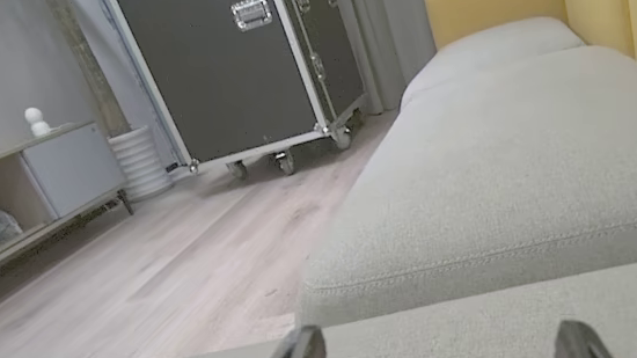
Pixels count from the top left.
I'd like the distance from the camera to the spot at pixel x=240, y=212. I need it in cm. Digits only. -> 247.4
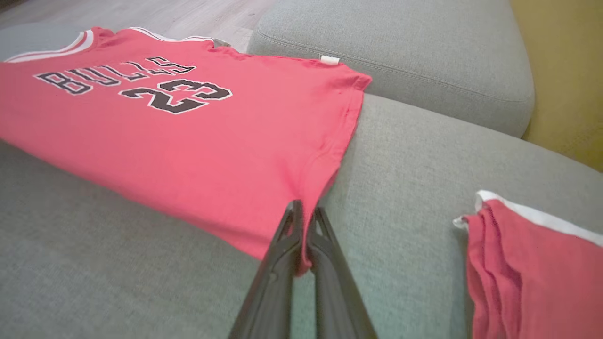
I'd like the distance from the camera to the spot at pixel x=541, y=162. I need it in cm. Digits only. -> 26.2
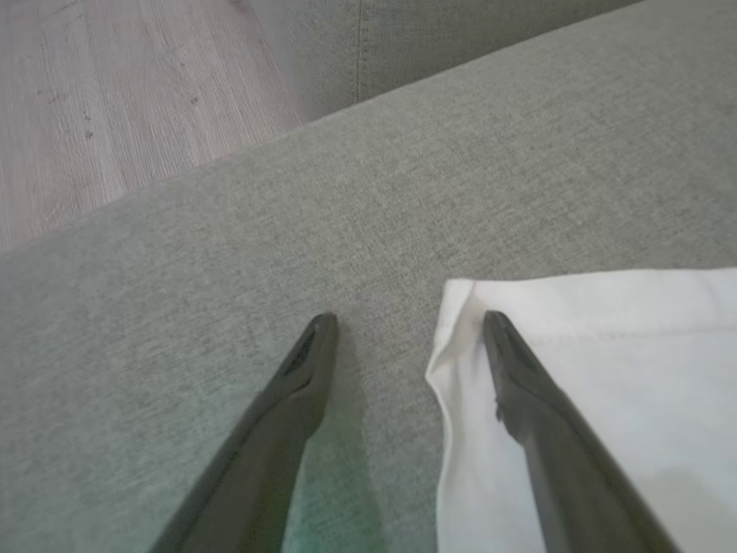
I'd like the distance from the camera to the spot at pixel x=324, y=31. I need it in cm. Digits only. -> 25.6
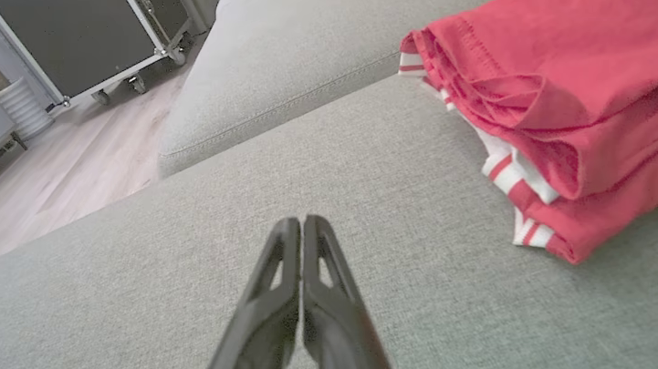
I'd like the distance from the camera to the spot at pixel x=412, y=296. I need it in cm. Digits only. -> 19.6
